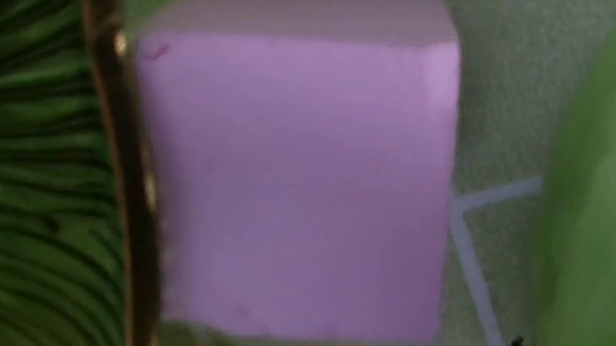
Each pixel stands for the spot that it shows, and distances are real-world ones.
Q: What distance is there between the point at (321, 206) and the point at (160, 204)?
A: 1.9cm
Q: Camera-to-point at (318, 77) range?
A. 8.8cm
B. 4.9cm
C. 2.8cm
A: A
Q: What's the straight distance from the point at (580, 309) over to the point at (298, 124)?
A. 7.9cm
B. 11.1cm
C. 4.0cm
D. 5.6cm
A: C
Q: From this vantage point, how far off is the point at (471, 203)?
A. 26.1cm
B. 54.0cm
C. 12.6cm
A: C
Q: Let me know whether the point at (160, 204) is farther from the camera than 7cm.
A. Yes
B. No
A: A
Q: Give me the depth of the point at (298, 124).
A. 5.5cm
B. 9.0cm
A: B
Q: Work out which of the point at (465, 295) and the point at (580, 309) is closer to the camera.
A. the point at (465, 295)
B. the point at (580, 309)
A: B
